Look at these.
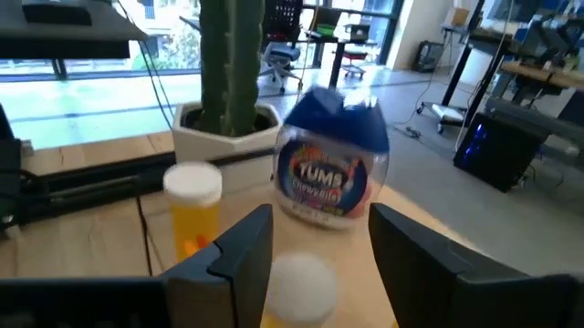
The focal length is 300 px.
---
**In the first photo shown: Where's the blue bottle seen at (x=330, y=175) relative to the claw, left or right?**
right

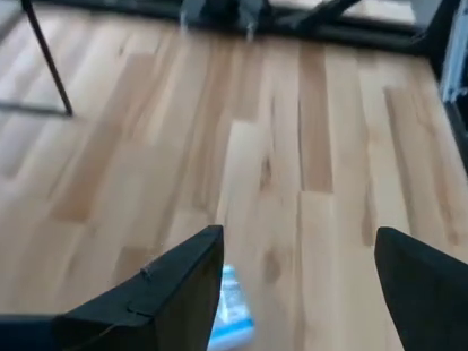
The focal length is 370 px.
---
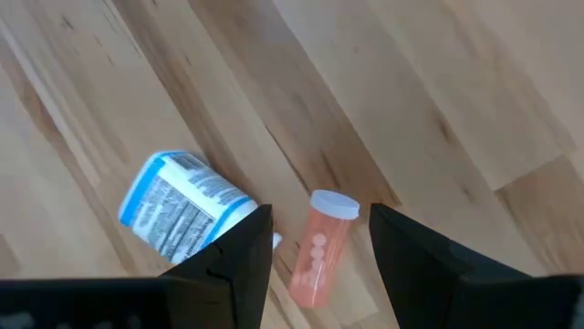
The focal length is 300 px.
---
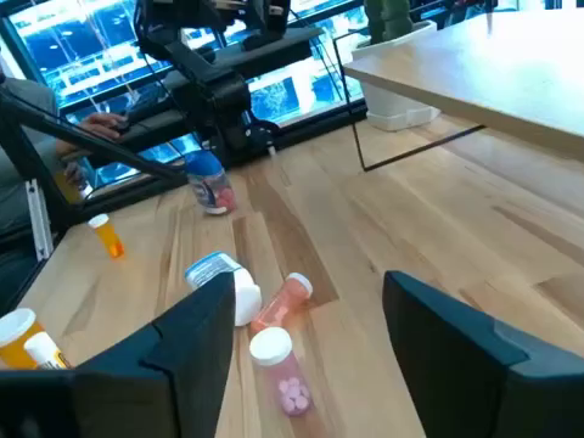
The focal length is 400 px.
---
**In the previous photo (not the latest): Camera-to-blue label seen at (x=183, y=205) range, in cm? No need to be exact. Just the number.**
15

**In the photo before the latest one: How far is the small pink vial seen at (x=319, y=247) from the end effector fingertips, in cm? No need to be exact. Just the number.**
7

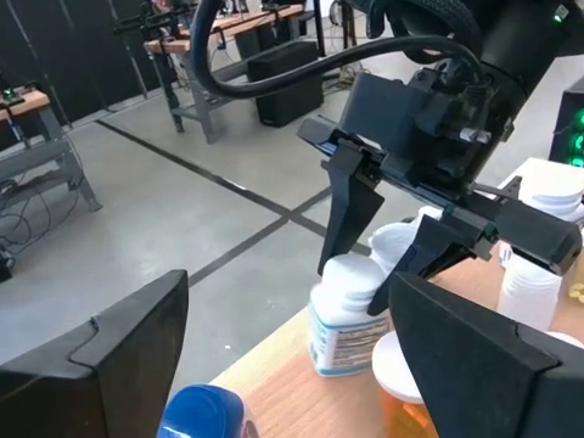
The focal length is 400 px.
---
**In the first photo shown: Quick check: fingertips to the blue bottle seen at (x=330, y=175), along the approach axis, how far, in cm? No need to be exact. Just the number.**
8

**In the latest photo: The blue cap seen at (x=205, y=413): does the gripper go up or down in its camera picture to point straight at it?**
down

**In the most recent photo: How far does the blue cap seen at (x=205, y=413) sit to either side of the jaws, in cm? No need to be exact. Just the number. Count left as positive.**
4

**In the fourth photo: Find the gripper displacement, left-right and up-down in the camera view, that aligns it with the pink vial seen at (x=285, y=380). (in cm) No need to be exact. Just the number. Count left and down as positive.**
[1, 14]

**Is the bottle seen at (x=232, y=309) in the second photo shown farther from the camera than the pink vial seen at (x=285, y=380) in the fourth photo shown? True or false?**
True

